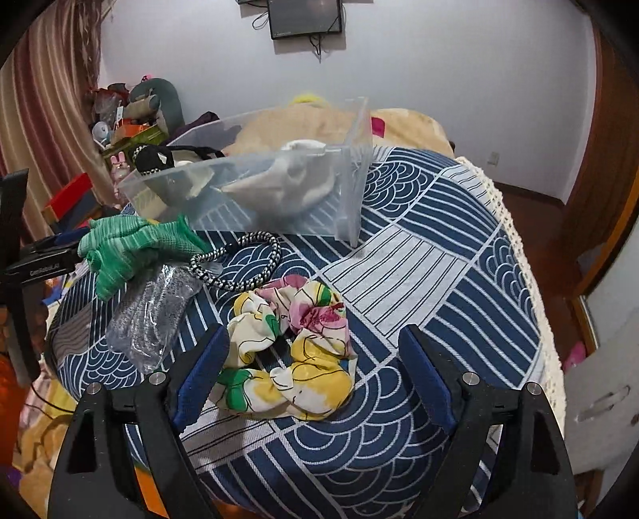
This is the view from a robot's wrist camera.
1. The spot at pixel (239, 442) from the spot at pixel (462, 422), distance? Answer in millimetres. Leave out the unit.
102
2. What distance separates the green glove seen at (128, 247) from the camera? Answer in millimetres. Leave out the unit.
132
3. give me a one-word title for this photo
clutter
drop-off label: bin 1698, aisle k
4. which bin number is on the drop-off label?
bin 1698
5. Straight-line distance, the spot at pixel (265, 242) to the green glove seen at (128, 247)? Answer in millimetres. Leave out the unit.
108
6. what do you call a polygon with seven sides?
a heptagon
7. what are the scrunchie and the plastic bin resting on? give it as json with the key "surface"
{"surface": "a round table with a patterned cloth"}
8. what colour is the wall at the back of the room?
the wall at the back is white.
